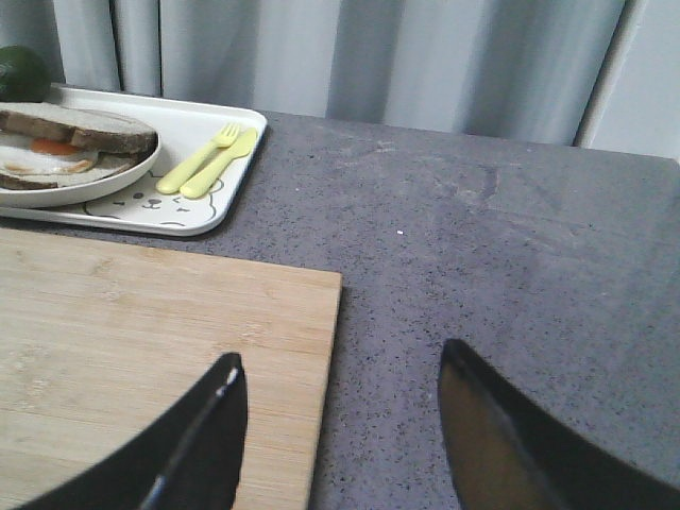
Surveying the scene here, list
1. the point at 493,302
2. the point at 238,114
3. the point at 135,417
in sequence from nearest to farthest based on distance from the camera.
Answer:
the point at 135,417 < the point at 493,302 < the point at 238,114

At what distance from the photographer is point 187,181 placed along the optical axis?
506mm

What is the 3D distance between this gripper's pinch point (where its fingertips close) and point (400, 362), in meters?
0.24

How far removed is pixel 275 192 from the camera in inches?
20.55

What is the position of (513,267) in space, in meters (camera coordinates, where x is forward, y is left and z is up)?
(0.453, -0.153, -0.021)

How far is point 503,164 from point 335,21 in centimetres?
26.6

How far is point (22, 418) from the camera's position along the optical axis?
0.28 meters

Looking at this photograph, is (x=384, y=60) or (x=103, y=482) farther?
(x=384, y=60)

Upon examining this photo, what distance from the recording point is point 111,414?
28.6cm

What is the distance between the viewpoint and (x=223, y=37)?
0.69 m

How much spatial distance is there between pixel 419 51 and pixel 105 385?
21.33 inches

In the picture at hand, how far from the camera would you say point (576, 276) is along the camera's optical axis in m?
0.45

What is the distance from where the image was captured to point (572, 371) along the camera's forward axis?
36.1 cm

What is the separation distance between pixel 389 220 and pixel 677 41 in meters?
0.40

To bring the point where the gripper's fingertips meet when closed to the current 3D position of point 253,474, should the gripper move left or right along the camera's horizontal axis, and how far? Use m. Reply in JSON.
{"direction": "left", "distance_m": 0.045}

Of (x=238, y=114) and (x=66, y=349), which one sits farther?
(x=238, y=114)

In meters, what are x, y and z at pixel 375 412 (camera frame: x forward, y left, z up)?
(0.318, -0.024, -0.103)

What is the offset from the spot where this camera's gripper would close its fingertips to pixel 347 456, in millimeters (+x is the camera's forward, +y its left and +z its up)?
(177, -3, -87)

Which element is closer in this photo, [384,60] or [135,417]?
[135,417]

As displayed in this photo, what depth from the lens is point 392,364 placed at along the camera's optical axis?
351 millimetres

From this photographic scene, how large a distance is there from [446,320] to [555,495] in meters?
0.34

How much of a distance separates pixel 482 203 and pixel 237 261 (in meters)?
0.27

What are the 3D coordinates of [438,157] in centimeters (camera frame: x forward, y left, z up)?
(61.8, -12.0, 10.0)

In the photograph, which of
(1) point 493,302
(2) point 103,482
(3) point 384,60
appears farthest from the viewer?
(3) point 384,60

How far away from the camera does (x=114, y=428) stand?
279 mm

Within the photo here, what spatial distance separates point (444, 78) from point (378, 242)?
312mm

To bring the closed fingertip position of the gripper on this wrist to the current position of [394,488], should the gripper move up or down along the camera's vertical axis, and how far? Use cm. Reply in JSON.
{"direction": "down", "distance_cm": 9.9}
